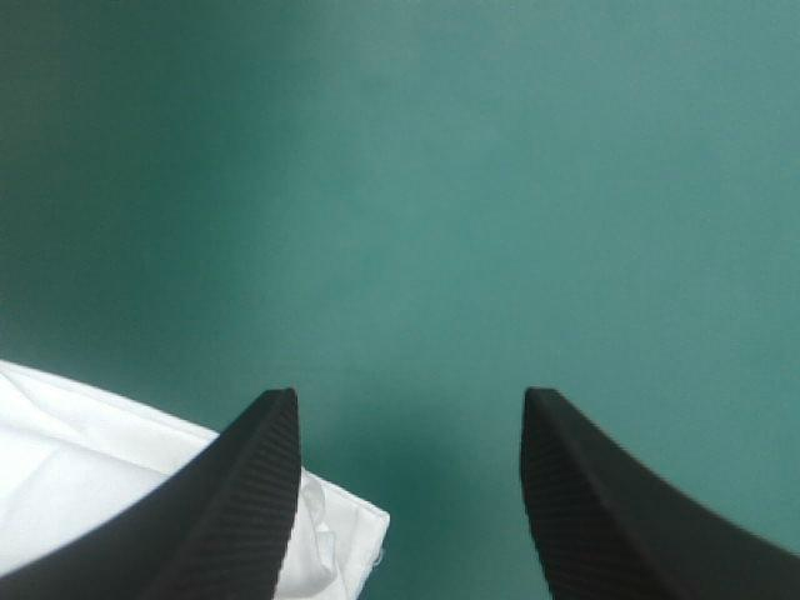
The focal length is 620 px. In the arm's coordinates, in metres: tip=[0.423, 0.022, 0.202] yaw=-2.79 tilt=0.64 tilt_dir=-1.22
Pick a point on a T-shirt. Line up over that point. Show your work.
T-shirt: pixel (88, 464)
Going straight down, the gripper lands at: (396, 441)
Offset right in the image ≈ -0.113 m
Offset up in the image ≈ -0.010 m
Image right, in the arm's axes = (cos(yaw), sin(yaw)) = (cos(-2.79), sin(-2.79)) = (-0.939, -0.344)
Image up, in the arm's axes = (-sin(yaw), cos(yaw)) = (0.344, -0.939)
Move = offset right × image right + offset up × image up = -0.113 × (-0.939, -0.344) + (-0.010) × (0.344, -0.939) = (0.103, 0.048) m
Goal = tip + move = (0.423, 0.022) + (0.103, 0.048) = (0.526, 0.070) m
Distance to move = √(0.103² + 0.048²) = 0.114 m
Already lined up (within 0.02 m)? 0.114 ≥ 0.02, so no
